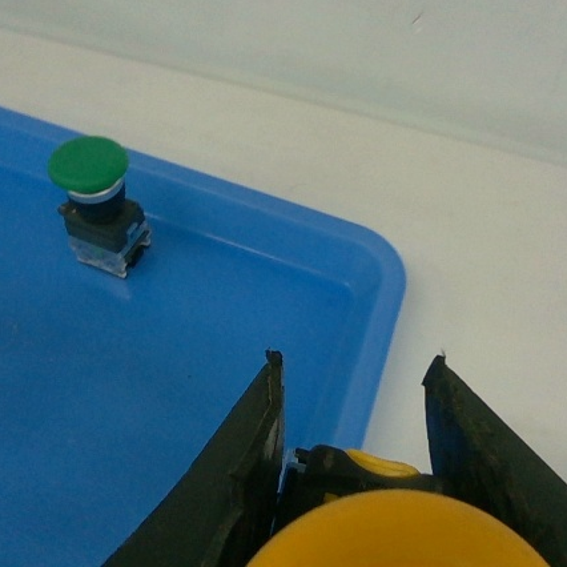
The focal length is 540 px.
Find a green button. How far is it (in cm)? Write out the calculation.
Pixel: (87, 164)
Edge pixels: (48, 165), (128, 165)
Size in pixels = 128 - 48 = 80 px
Actual size ~ 3.7 cm
Depth = focal length * actual size / size in pixels = 540 * 3.7 / 80 = 25.0 cm
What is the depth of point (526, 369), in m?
0.302
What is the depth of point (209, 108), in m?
0.418
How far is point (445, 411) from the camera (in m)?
0.086
